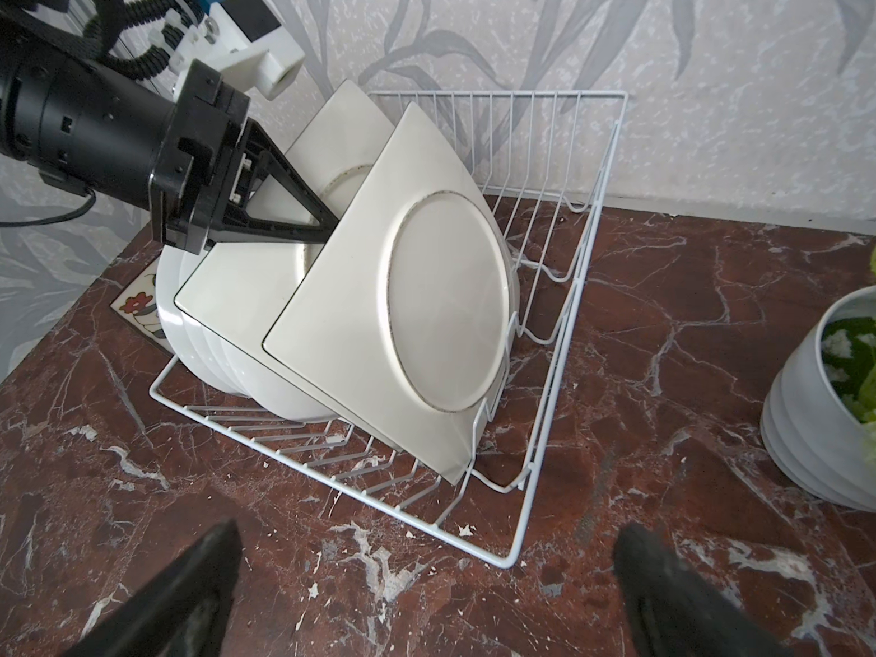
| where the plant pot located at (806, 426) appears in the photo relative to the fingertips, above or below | above |
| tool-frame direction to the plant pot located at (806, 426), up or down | down |
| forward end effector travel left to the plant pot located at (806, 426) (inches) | 5.1 |
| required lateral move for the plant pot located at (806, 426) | right |
